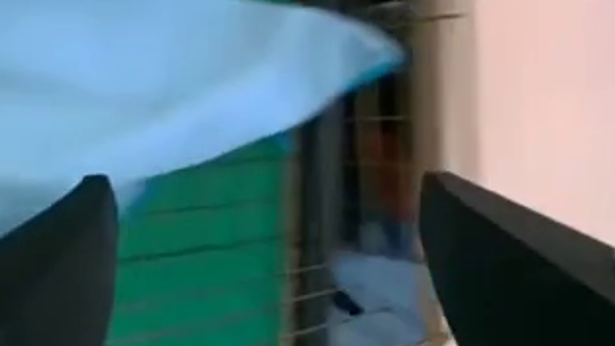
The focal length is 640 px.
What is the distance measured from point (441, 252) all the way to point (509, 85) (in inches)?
17.49

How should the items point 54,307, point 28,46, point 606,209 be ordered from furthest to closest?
point 606,209 > point 28,46 > point 54,307

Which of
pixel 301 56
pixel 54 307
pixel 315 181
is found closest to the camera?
pixel 54 307

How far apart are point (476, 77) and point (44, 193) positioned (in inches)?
13.16

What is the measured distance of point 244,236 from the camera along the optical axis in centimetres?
41.0

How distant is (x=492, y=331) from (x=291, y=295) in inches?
13.83

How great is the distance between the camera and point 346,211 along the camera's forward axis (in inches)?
17.71

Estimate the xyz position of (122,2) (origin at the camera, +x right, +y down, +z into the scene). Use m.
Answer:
(-0.091, -0.084, 0.301)

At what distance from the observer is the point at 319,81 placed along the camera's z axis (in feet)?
1.187

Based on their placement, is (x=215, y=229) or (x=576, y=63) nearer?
(x=215, y=229)

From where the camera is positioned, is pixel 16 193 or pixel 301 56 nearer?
pixel 16 193

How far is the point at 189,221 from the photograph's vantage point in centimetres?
38.4

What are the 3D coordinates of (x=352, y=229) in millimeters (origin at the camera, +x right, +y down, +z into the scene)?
(29, 37, 454)

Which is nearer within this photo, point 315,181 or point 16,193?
point 16,193

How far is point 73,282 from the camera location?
0.264 ft

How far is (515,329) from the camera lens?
85 millimetres

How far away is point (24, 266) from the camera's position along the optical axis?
0.232 ft

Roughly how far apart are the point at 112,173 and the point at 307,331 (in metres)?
0.201

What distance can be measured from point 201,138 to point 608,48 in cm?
43.6

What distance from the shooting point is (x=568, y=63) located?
22.34 inches

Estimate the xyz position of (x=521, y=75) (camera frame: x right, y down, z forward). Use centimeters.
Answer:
(16.5, -7.8, 52.7)

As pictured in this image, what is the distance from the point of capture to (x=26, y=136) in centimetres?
27.1

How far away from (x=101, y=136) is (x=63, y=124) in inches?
0.71
